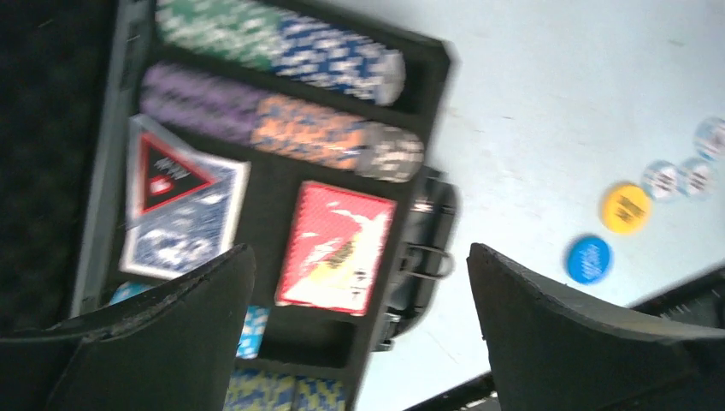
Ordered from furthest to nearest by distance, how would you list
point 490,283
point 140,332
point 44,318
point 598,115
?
point 598,115 → point 44,318 → point 490,283 → point 140,332

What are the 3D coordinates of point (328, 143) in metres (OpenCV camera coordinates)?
(-0.024, -0.042, 0.246)

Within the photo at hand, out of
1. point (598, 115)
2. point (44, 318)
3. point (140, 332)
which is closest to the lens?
point (140, 332)

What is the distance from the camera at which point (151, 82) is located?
8.76 inches

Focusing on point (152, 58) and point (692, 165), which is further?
point (692, 165)

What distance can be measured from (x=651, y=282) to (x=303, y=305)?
38.1 centimetres

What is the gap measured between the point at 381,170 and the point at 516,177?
15.9cm

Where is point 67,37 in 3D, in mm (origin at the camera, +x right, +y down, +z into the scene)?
(-173, -99, 213)

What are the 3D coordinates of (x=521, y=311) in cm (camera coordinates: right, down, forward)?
(4.2, 2.8, 9.9)

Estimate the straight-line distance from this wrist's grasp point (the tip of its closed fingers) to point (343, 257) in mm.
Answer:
124

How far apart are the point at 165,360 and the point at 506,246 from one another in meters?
0.334

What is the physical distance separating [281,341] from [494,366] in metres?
0.215

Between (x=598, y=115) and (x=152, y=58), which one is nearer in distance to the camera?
(x=152, y=58)

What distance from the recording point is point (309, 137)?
9.57 inches

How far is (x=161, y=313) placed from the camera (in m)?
0.081

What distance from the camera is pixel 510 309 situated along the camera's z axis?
10.6cm

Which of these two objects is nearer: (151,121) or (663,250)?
(151,121)

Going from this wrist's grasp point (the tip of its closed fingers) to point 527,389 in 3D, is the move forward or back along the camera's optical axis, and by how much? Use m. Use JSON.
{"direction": "back", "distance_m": 0.053}

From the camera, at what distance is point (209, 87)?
0.230 meters

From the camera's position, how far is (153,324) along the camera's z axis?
0.078 meters

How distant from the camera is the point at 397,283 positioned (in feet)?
1.099

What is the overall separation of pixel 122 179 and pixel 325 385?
8.39 inches

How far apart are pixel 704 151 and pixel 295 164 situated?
16.51 inches

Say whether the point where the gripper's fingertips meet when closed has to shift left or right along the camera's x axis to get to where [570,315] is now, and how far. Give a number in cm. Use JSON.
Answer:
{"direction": "right", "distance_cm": 4.5}

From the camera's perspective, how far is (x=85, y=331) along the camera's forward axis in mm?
64

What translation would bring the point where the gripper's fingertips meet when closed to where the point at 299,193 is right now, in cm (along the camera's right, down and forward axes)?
(-4.5, -2.8, 11.4)

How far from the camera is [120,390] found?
0.224ft
